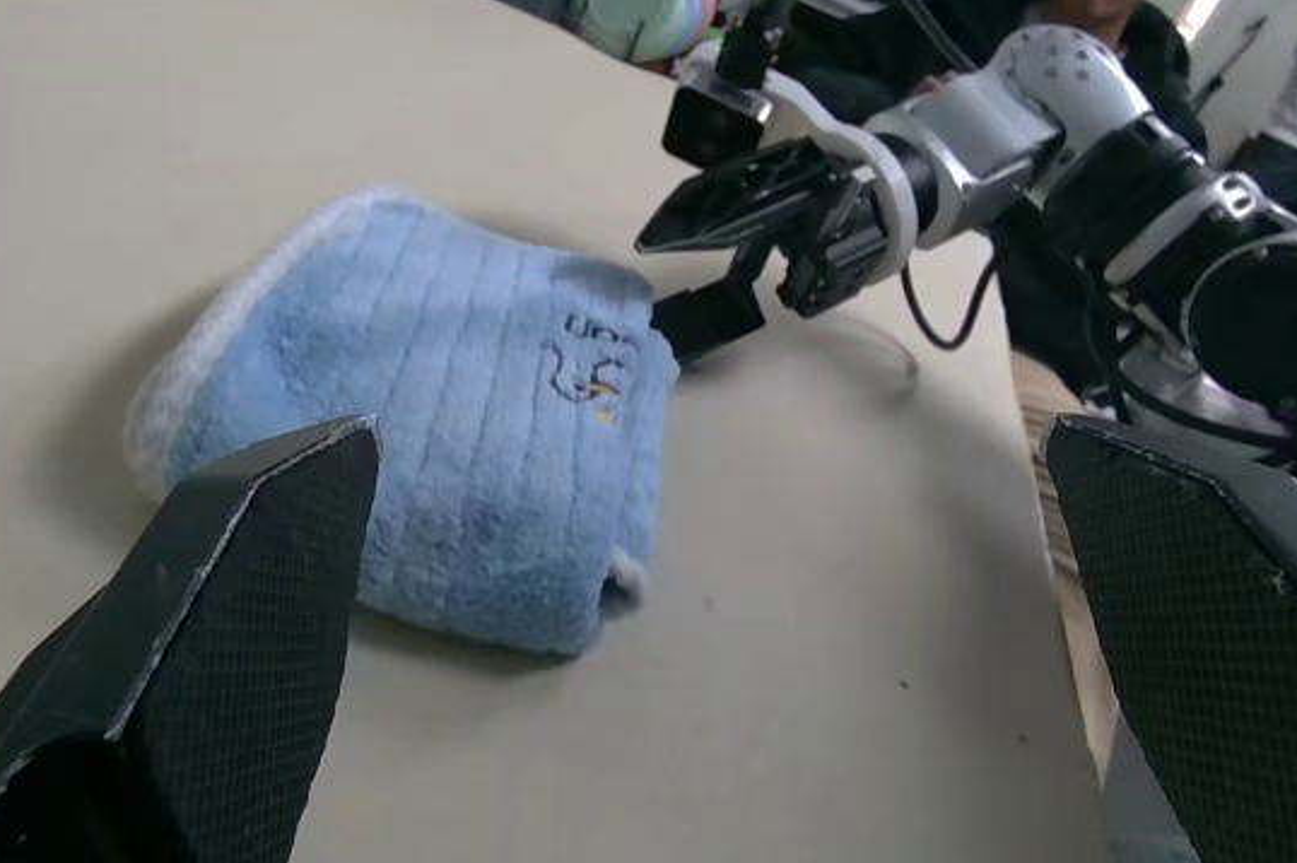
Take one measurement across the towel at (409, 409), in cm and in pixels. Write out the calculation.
Actual size: about 12.3 cm
Endpoints: (190, 335), (658, 493)
Size in pixels = sqrt((658 - 190)^2 + (493 - 335)^2) = 494 px
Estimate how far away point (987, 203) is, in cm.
39.5
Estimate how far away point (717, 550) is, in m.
0.28
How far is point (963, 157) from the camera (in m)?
0.39
